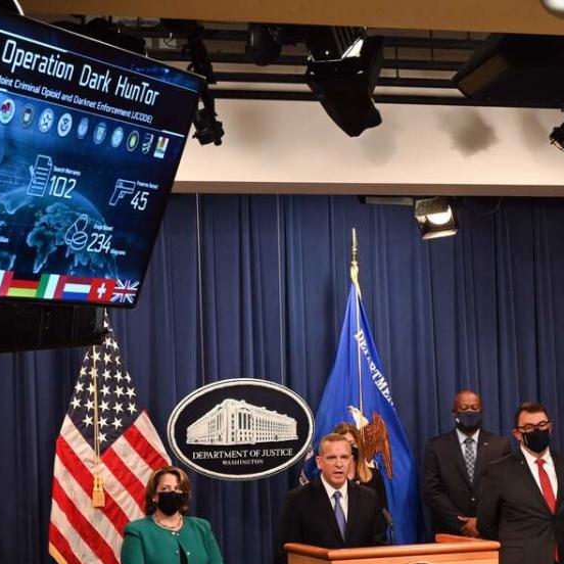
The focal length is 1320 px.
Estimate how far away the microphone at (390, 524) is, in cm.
802.3
